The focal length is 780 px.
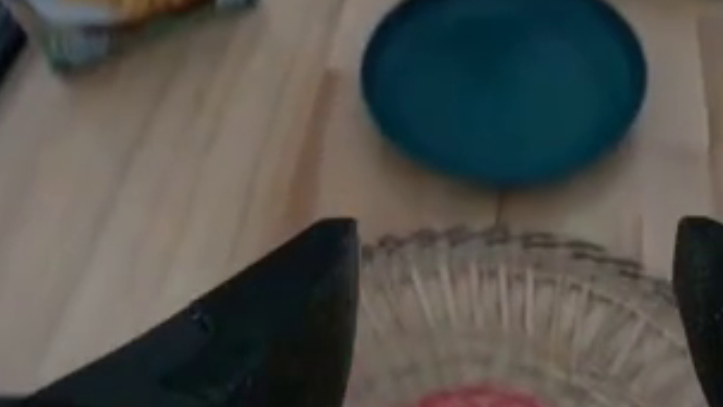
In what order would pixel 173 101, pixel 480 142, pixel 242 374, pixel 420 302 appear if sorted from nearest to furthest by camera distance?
pixel 242 374, pixel 420 302, pixel 480 142, pixel 173 101

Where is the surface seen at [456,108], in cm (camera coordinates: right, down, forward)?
(6.7, -6.7, 54.1)

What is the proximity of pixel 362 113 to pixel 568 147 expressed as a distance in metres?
0.150

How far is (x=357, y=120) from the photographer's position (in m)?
0.556

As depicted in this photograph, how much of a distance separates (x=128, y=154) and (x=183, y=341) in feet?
1.709

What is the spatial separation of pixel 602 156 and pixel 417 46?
16.0 centimetres

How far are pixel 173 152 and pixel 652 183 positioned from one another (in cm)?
32.9

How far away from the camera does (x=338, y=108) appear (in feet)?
1.851

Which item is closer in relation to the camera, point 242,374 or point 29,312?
point 242,374

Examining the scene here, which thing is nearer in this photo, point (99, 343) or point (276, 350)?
point (276, 350)

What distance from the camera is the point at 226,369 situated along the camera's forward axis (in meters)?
0.067

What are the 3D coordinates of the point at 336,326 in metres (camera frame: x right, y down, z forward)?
(-0.003, 0.014, 0.093)

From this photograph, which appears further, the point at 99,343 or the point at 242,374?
the point at 99,343

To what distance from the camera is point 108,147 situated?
57.5 cm

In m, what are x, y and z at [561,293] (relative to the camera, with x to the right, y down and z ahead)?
(0.119, 0.053, 0.455)

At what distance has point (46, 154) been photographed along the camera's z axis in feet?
1.905

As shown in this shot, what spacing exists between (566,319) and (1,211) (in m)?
0.381

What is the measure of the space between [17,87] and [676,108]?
49.3 cm

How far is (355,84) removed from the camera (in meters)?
0.575

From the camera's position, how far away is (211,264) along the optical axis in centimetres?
50.9

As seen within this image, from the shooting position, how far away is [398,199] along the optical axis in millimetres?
513

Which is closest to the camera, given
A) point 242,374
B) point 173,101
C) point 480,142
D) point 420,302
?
point 242,374

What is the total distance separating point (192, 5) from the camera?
0.612 meters
